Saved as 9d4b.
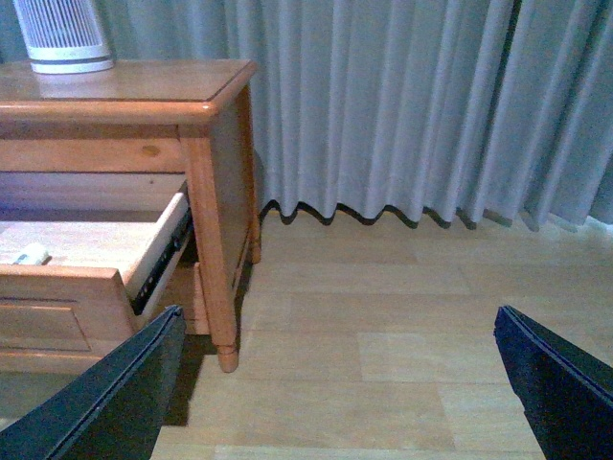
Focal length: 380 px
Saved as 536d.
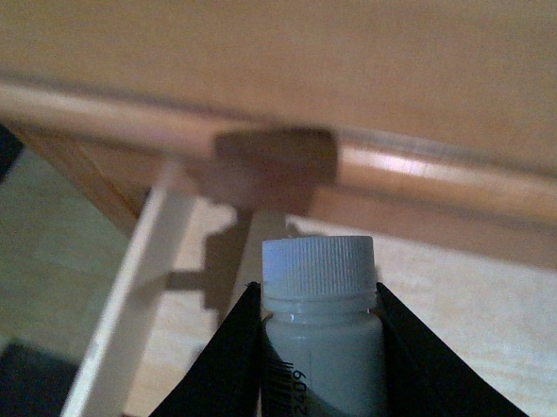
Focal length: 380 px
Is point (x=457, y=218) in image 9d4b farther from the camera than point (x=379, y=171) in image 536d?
yes

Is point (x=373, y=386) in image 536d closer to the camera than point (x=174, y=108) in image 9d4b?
yes

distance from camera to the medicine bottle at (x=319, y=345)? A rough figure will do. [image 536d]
75 millimeters

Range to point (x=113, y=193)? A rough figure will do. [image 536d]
266 millimeters

